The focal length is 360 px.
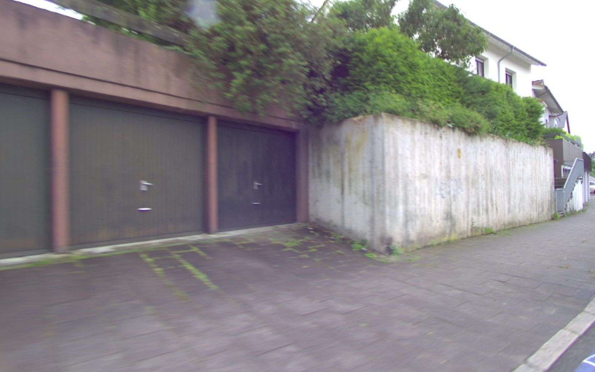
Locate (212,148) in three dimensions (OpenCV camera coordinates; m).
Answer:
(-1.67, -0.70, 7.09)

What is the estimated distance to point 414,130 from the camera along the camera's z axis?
748 centimetres

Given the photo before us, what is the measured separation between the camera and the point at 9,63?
472 centimetres

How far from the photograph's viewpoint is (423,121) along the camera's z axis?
7775mm

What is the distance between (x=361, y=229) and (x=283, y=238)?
5.35 ft

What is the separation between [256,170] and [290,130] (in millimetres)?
1572

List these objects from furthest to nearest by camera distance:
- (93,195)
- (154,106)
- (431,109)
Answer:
(431,109) > (154,106) > (93,195)

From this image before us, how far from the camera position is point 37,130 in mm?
5157

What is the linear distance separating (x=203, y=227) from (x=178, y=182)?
3.32ft

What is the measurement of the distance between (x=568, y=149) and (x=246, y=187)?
61.6ft

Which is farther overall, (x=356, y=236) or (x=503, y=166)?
(x=503, y=166)

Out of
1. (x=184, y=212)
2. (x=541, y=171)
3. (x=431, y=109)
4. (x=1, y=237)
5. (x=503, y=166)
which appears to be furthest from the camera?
(x=541, y=171)

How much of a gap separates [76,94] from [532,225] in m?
12.7

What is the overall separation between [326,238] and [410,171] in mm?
2175

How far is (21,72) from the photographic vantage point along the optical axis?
479cm

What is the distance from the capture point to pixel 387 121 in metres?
6.94

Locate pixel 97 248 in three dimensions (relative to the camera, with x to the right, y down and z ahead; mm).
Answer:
(-3052, 915, 5598)

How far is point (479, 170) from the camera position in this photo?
9.44 metres

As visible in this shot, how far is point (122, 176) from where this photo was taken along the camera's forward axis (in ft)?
19.7

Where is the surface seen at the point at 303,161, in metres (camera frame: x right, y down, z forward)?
(0.15, -0.59, 9.03)

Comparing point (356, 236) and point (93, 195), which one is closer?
point (93, 195)

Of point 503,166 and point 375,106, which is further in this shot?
point 503,166

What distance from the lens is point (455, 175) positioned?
338 inches
